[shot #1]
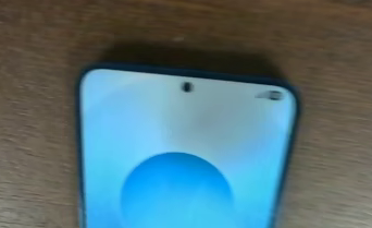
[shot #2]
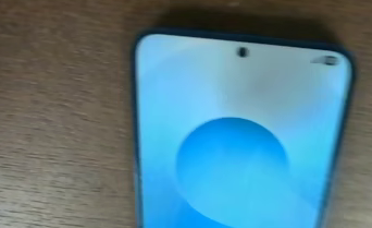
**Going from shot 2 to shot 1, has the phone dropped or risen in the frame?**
dropped

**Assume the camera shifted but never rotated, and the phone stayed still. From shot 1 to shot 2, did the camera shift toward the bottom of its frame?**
yes

